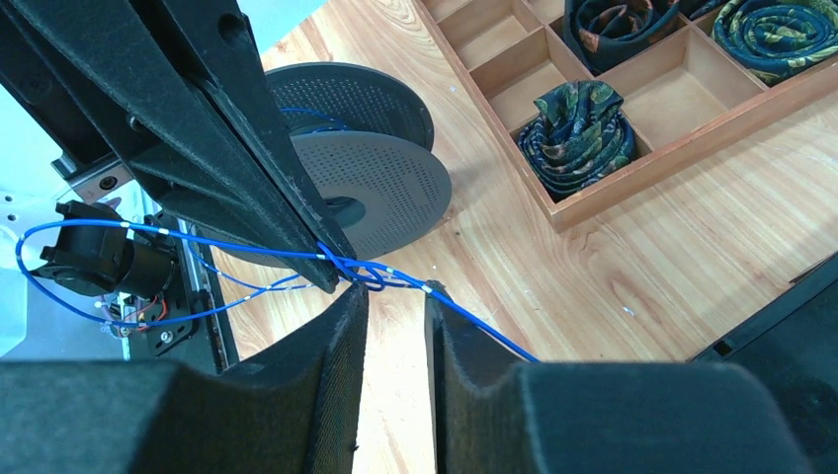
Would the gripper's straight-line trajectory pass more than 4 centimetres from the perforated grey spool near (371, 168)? Yes.
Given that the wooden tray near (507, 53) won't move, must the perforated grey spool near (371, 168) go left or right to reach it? Right.
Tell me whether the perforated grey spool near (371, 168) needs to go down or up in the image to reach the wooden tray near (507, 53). Up.
